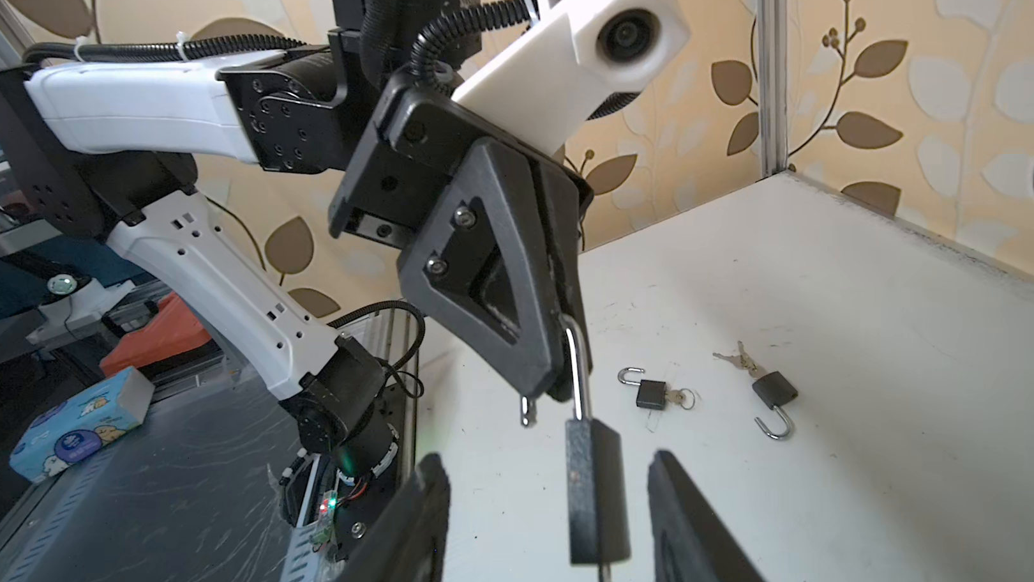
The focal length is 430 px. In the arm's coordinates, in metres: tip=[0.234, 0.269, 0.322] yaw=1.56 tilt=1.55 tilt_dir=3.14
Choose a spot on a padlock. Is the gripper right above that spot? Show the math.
Padlock: pixel (599, 542)
Going straight down, the gripper lands at: (556, 509)
Offset right in the picture ~ 0.009 m
Offset up in the picture ~ -0.007 m
Picture right, in the arm's axes = (cos(yaw), sin(yaw)) = (cos(1.56), sin(1.56)) = (0.011, 1.000)
Picture up, in the arm's axes = (-sin(yaw), cos(yaw)) = (-1.000, 0.011)
Move = offset right * picture right + offset up * picture up = 0.009 * (0.011, 1.000) + (-0.007) * (-1.000, 0.011) = (0.007, 0.009) m
New position = tip + move = (0.234, 0.269) + (0.007, 0.009) = (0.241, 0.278) m
Distance to move = sqrt(0.007**2 + 0.009**2) = 0.011 m
Lined up (within 0.02 m)? 0.011 < 0.02, so yes
